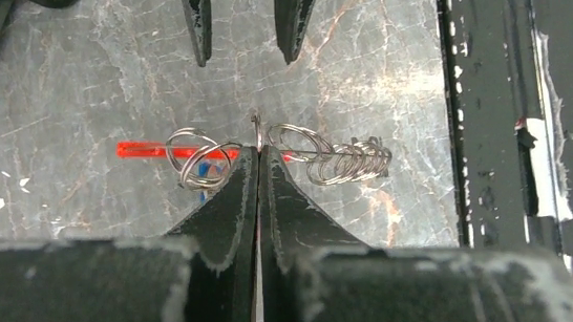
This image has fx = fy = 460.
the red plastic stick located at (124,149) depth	35.6 cm
